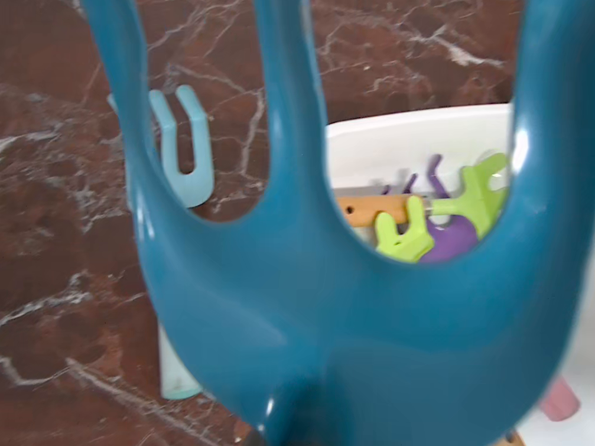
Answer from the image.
For the spot at (26, 283) and the spot at (59, 81), whose distance to the camera is larger? Answer: The spot at (59, 81)
Could you tell me how far apart the spot at (92, 325) and the spot at (167, 398) really are? Answer: About 2.7 inches
I'd like the distance from the camera to the spot at (48, 258). Answer: About 10.7 inches
The spot at (48, 258) to the spot at (432, 13), how far? Answer: About 17.1 inches
